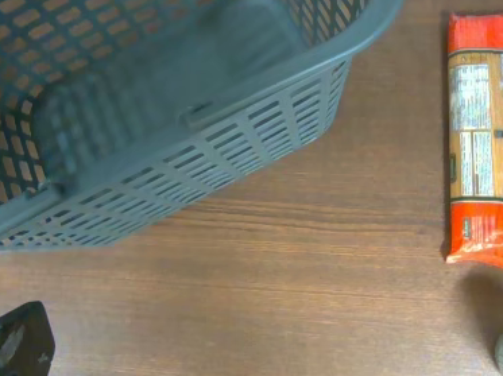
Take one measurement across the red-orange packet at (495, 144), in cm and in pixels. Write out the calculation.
True size ~ 29.8 cm
Opposite edges: (495, 15), (495, 264)
Size in the image = 264 - 15 = 249 px
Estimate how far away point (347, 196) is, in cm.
52.3
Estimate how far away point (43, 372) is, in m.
0.087
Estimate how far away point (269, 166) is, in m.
0.545
